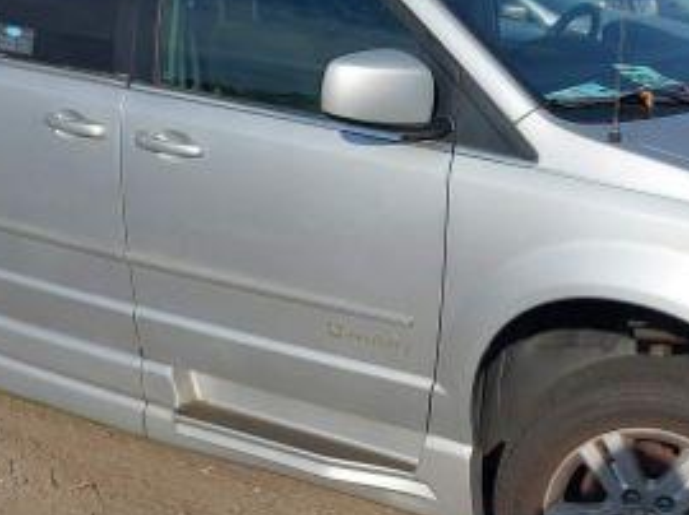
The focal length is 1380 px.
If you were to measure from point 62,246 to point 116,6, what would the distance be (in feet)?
2.49

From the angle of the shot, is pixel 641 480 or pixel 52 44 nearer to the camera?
pixel 641 480

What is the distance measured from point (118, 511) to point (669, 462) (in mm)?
1824

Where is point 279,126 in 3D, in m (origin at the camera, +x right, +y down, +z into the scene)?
(-0.18, -0.36, 3.84)

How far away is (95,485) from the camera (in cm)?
454

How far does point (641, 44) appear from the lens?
4080 mm

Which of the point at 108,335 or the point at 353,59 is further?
the point at 108,335

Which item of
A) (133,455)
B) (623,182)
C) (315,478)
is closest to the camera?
(623,182)

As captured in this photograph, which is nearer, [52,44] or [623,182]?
[623,182]

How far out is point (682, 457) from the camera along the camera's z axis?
3359mm

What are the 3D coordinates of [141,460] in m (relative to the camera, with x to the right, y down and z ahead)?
(-0.69, 0.69, 4.72)

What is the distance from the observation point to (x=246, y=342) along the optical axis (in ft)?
13.1

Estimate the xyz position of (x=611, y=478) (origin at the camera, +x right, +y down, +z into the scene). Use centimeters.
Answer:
(67, 56, 344)

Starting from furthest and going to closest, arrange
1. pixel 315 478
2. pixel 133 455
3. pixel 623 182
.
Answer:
pixel 133 455 → pixel 315 478 → pixel 623 182

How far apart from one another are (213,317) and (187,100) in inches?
24.9

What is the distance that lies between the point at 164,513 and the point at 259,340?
740mm

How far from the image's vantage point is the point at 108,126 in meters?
4.16

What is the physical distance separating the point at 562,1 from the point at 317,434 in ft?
4.86

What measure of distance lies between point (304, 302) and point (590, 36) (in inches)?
44.9

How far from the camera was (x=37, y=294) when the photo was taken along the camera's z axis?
4517 mm

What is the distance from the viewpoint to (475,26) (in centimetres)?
368

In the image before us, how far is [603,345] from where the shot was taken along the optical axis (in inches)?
142

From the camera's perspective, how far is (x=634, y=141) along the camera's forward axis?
11.2 feet
